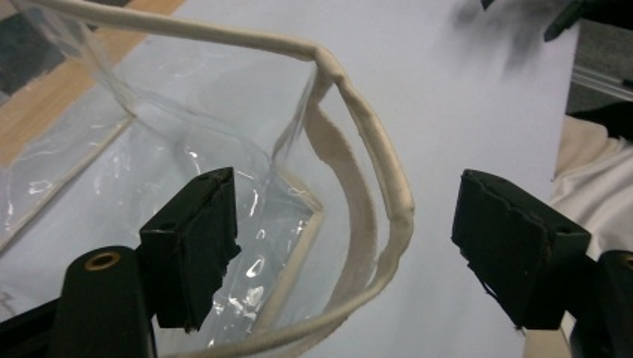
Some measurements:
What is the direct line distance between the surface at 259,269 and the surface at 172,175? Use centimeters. 13.2 centimeters
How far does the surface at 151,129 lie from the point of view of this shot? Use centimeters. 34.4 centimeters
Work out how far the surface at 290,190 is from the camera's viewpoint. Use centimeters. 30.8 centimeters
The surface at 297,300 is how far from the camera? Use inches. 10.4 inches
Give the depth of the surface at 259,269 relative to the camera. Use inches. 10.7 inches
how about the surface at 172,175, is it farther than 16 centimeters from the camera yes
